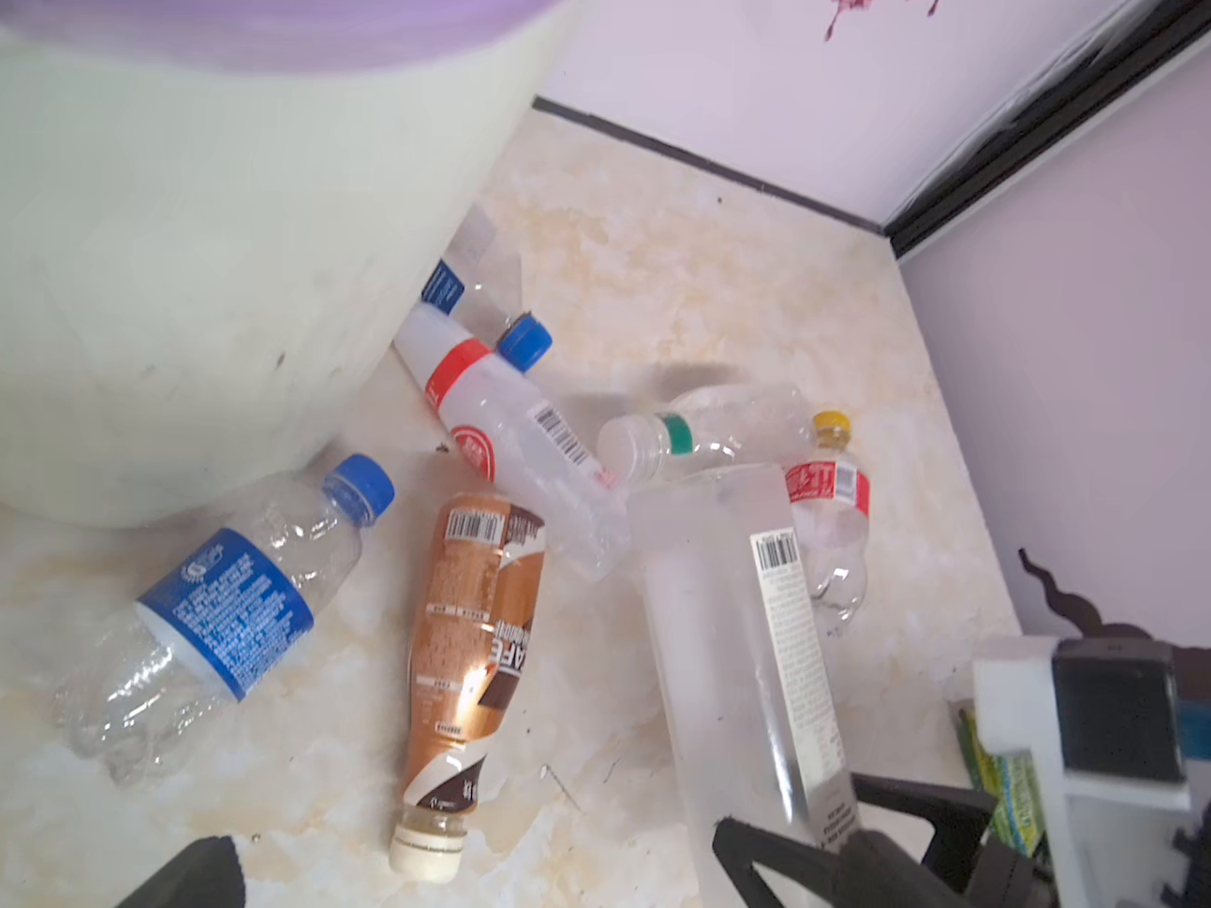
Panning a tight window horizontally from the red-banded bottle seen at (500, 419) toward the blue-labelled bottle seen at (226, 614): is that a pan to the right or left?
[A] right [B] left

[B] left

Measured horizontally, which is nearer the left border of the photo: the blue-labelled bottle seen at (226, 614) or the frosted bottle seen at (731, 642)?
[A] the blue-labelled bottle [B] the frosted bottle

[A] the blue-labelled bottle

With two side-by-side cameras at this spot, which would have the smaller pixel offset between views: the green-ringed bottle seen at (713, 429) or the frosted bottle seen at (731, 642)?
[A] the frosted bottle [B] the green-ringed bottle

[B] the green-ringed bottle

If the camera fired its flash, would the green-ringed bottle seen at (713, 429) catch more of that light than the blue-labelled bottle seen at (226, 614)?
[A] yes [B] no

[B] no

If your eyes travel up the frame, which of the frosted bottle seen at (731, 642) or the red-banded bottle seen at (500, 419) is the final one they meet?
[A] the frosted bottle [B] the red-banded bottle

[B] the red-banded bottle

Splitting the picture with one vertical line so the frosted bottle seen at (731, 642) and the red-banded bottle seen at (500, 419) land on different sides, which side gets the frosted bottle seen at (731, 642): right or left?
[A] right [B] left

[A] right

